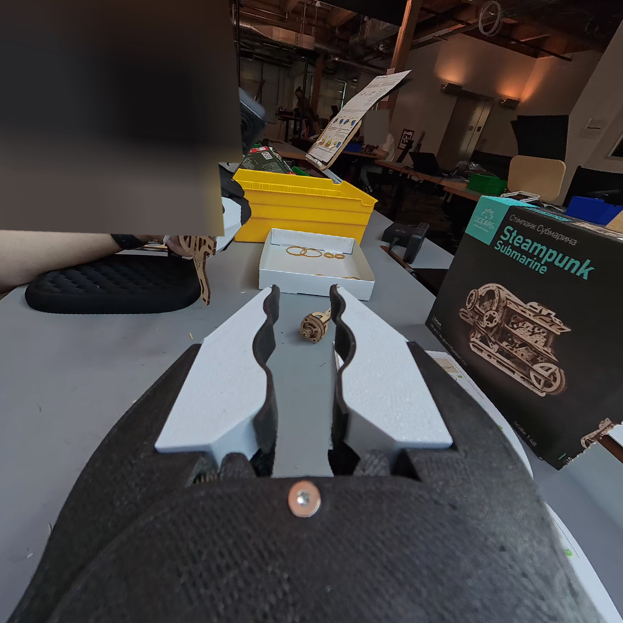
Question: Would you say the point at [102, 375] lies more than 5 inches from where the camera is? Write 1 for yes and 0 for no.
Answer: 1

Question: depth from camera for the point at [34, 429]
(Unit: inches) Roughly is fine.
Answer: 8

Question: Depth check: which is nearer the camera, the point at [419, 534] or the point at [597, 215]?
Answer: point at [419, 534]

Question: How far off is the point at [347, 230] from whoever took this picture? (Unit: inches) Roughly is fine.
Answer: 22

Question: What's the distance from my viewpoint to the point at [572, 388]? (Unit: inches) Roughly is fine.
Answer: 8

Question: Guess how far the point at [610, 25] is from the lens. (Unit: inches) Roughly is fine.
Answer: 165

Question: need distance the point at [34, 429] to the point at [610, 25]
(Unit: inches) Roughly is fine.
Answer: 302

